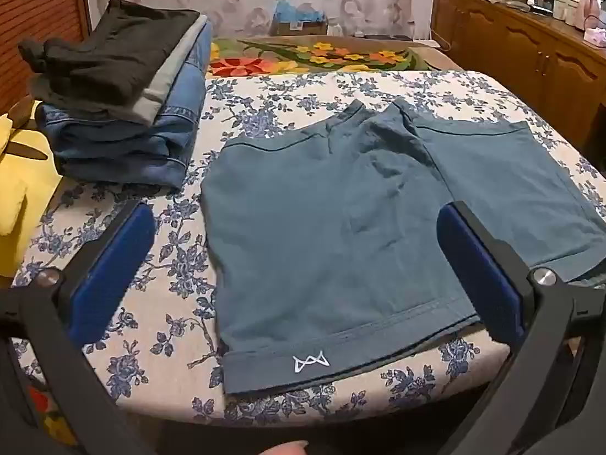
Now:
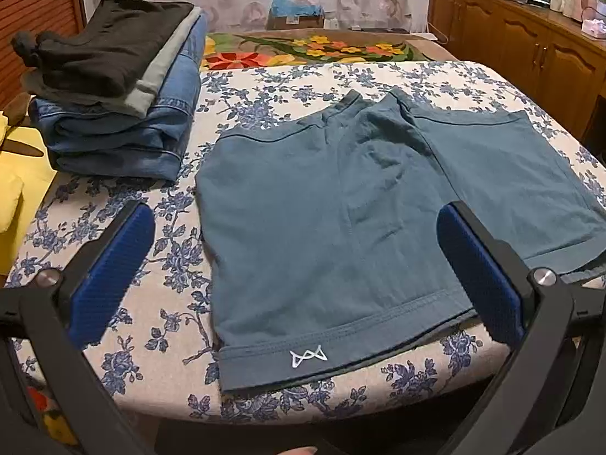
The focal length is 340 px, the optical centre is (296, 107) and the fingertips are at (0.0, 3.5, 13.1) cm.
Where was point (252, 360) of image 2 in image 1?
[255, 365]
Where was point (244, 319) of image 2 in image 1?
[248, 324]
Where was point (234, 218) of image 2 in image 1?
[238, 225]
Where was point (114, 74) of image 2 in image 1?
[121, 82]
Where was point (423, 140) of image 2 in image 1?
[425, 150]
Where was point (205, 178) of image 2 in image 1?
[209, 186]
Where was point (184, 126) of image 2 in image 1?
[189, 133]
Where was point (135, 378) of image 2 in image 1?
[141, 381]
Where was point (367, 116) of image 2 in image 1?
[370, 125]
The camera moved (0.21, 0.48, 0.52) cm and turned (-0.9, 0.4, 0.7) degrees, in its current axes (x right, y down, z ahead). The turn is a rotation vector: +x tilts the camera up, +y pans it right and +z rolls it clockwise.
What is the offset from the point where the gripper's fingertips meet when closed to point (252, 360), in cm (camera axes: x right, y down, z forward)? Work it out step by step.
Match in image 1: (255, 365)
Lens distortion: too large to triangulate
Depth by eye ~ 15.9 cm
Right of the camera ~ -2.6 cm
Down from the camera ~ 15.0 cm
Offset = (right, down, depth) - fingertips = (-2.6, 15.0, 15.9) - (0.0, 3.5, 13.1) = (-2.6, 11.5, 2.8) cm
If I closed now, would that point be between the fingertips? no
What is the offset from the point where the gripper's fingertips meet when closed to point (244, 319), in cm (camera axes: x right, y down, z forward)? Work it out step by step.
Match in image 1: (248, 324)
Lens distortion: too large to triangulate
Depth by eye ~ 18.6 cm
Right of the camera ~ -3.3 cm
Down from the camera ~ 13.6 cm
Offset = (right, down, depth) - fingertips = (-3.3, 13.6, 18.6) - (0.0, 3.5, 13.1) = (-3.3, 10.1, 5.5) cm
If I closed now, would that point be between the fingertips? no
